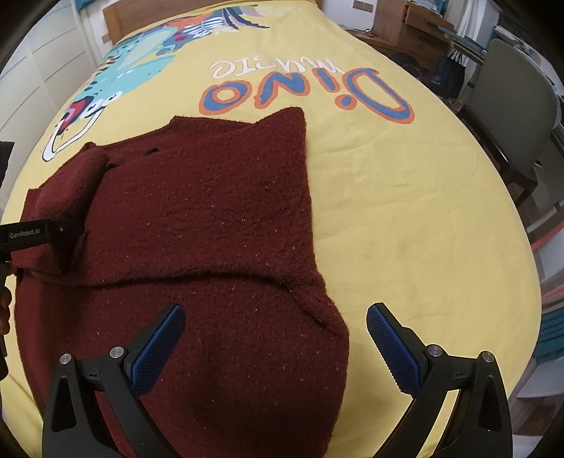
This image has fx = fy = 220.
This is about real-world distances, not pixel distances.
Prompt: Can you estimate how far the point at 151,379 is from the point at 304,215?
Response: 0.151 m

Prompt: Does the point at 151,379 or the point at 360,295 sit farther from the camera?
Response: the point at 360,295

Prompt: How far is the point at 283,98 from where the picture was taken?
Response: 0.263 m

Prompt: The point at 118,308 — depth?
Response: 0.154 m

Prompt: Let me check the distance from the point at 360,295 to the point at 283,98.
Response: 0.271 m

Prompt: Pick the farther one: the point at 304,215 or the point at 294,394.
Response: the point at 304,215

